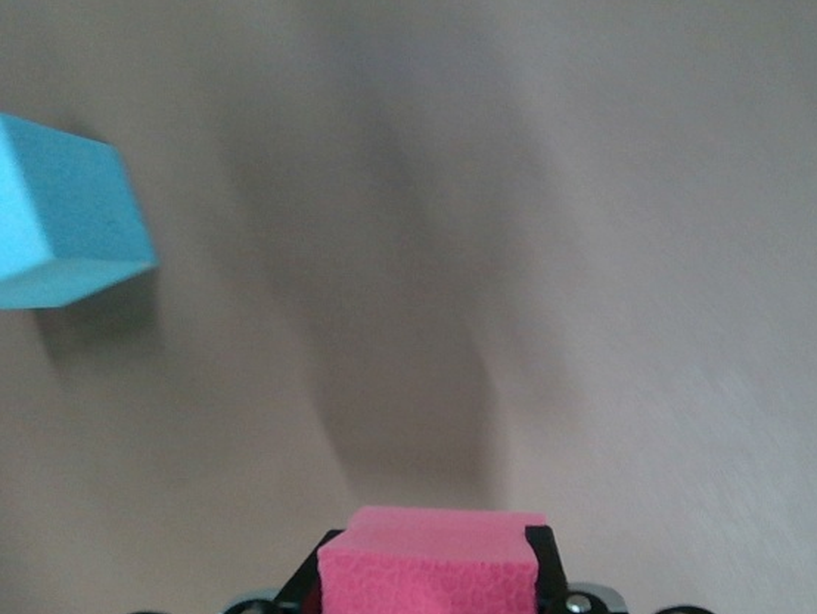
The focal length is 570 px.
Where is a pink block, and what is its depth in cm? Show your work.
Location: (428, 588)
Edge pixels: (324, 600), (536, 608)
Size in the image = √((536 - 324)² + (608 - 600)²) = 212 px
Physical size ≈ 4.8 cm
Depth = focal length × physical size / size in the image = 570 × 4.8 / 212 = 12.9 cm
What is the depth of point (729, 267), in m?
0.224
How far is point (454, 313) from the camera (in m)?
0.245
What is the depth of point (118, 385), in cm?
27.9
